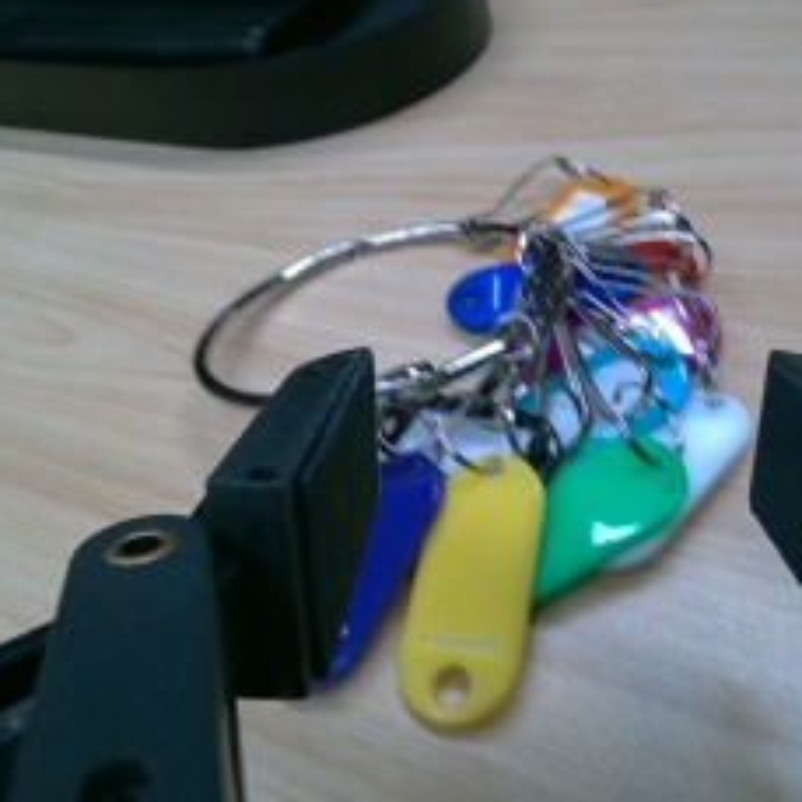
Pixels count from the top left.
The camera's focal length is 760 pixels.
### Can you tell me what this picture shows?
A bunch of colourful plastic tags on a metal ring lies on a light wood-grain surface, with black gripper jaws on either side.

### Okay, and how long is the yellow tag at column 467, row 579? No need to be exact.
5 cm.

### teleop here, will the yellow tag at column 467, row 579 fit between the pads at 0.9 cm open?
No.

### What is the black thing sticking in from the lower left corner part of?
Gripper

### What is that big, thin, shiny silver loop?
A metal key ring

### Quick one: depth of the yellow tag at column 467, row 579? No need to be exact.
13 cm.

